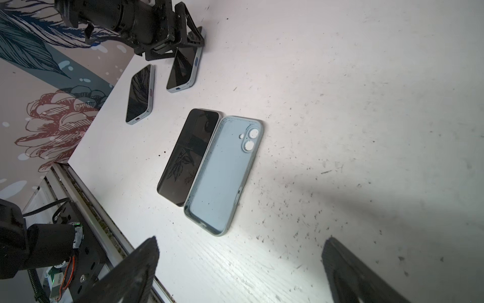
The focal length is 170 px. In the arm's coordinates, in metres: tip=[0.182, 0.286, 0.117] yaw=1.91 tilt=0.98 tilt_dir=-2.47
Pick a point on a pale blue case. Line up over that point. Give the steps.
Pale blue case: pixel (210, 204)
Going straight down, the gripper lands at: (283, 239)
Gap right in the picture: about -0.093 m
Gap up in the picture: about 0.040 m
Picture right, in the arm's axes = (cos(yaw), sin(yaw)) = (cos(1.91), sin(1.91)) = (-0.333, 0.943)
Picture up, in the arm's axes = (-sin(yaw), cos(yaw)) = (-0.943, -0.333)
Move = gap right * picture right + gap up * picture up = -0.093 * (-0.333, 0.943) + 0.040 * (-0.943, -0.333) = (-0.007, -0.101) m
Goal = tip + move = (0.182, 0.286) + (-0.007, -0.101) = (0.175, 0.185) m
Distance to move = sqrt((-0.007)^2 + (-0.101)^2) = 0.101 m
Lined up already (within 0.02 m)? 0.101 >= 0.02, so no
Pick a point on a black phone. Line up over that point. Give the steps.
Black phone: pixel (184, 163)
Going straight down, the gripper lands at: (283, 239)
Gap right in the picture: about -0.144 m
Gap up in the picture: about 0.102 m
Picture right, in the arm's axes = (cos(yaw), sin(yaw)) = (cos(1.91), sin(1.91)) = (-0.333, 0.943)
Picture up, in the arm's axes = (-sin(yaw), cos(yaw)) = (-0.943, -0.333)
Move = gap right * picture right + gap up * picture up = -0.144 * (-0.333, 0.943) + 0.102 * (-0.943, -0.333) = (-0.048, -0.170) m
Goal = tip + move = (0.182, 0.286) + (-0.048, -0.170) = (0.134, 0.116) m
Distance to move = sqrt((-0.048)^2 + (-0.170)^2) = 0.177 m
Lined up already (within 0.02 m)? 0.177 >= 0.02, so no
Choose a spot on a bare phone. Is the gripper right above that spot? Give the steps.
Bare phone: pixel (140, 99)
Going straight down, the gripper lands at: (283, 239)
Gap right in the picture: about -0.294 m
Gap up in the picture: about 0.271 m
Picture right, in the arm's axes = (cos(yaw), sin(yaw)) = (cos(1.91), sin(1.91)) = (-0.333, 0.943)
Picture up, in the arm's axes = (-sin(yaw), cos(yaw)) = (-0.943, -0.333)
Move = gap right * picture right + gap up * picture up = -0.294 * (-0.333, 0.943) + 0.271 * (-0.943, -0.333) = (-0.158, -0.367) m
Goal = tip + move = (0.182, 0.286) + (-0.158, -0.367) = (0.024, -0.081) m
Distance to move = sqrt((-0.158)^2 + (-0.367)^2) = 0.400 m
Lined up (within 0.02 m)? 0.400 >= 0.02, so no
